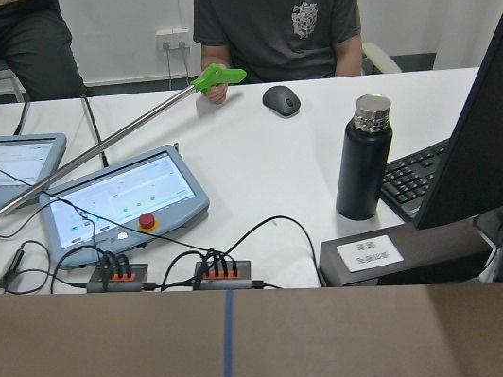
### Could a parallel gripper set to 6 inches close around the black bottle?
yes

### How long is the black bottle in reality? Answer in a sentence.
End to end, the black bottle spans about 8.4 inches.

